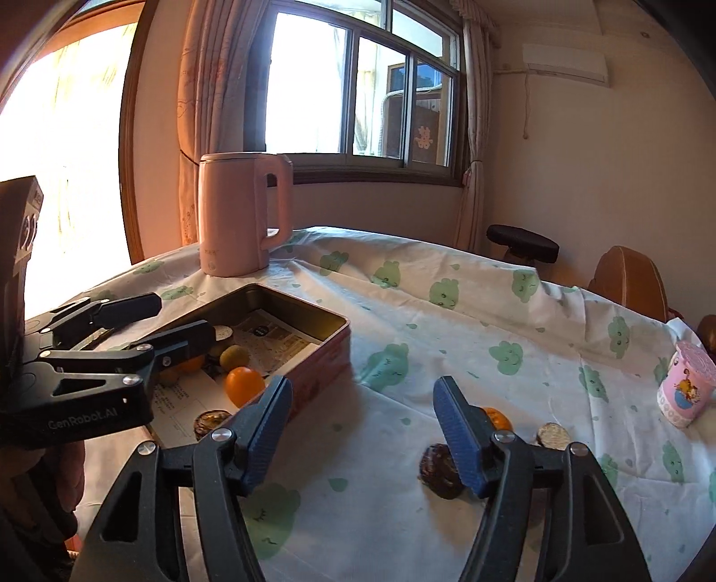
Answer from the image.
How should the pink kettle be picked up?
It should be grasped by its side handle and kept upright in case it contains liquid.
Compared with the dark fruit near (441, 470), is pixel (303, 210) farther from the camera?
yes
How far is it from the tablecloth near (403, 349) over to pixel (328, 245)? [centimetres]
26.1 cm
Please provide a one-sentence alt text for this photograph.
Black robotic grippers work over a cloth-covered surface with a pink kettle, an open box and small round items in a room with a window.
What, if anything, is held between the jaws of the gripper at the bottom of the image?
Nothing; the jaws are empty.
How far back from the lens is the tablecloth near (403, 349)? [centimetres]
28.4 cm
